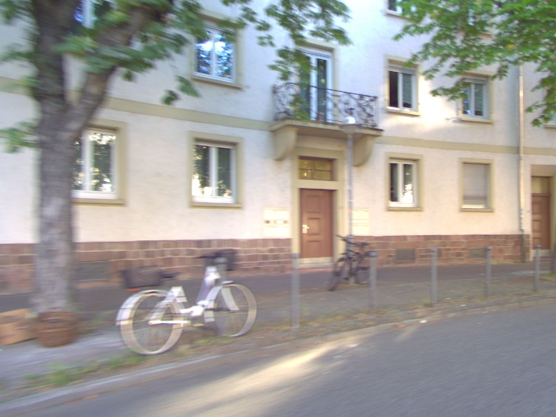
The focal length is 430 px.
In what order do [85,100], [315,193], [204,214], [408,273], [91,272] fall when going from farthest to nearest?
1. [315,193]
2. [408,273]
3. [204,214]
4. [91,272]
5. [85,100]

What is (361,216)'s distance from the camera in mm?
13124

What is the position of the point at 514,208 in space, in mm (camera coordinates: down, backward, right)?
(16, -15236, 8374)

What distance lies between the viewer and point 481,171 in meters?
15.1

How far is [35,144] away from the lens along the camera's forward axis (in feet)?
19.2

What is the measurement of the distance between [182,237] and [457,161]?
378 inches

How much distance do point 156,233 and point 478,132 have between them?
11291 millimetres

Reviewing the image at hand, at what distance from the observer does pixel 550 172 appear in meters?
16.3

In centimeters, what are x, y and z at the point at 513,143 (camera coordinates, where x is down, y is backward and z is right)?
(-221, -1530, 837)

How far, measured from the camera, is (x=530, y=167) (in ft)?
50.8

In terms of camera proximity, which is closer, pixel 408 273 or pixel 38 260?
pixel 38 260

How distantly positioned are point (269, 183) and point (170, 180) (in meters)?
2.76

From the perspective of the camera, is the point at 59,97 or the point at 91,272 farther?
the point at 91,272

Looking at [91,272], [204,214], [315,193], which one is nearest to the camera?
[91,272]

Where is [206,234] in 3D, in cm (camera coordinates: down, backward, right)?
(62, -1076, -176)

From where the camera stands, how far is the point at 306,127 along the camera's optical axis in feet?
38.4

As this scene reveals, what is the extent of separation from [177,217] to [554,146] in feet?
45.2

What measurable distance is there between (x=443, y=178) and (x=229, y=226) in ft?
25.1

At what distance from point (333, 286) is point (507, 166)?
9855mm

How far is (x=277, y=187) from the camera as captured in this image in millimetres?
11898

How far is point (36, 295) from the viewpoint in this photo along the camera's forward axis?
5.61 metres

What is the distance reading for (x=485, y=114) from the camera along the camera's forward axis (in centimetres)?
1523

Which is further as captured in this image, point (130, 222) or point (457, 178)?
point (457, 178)
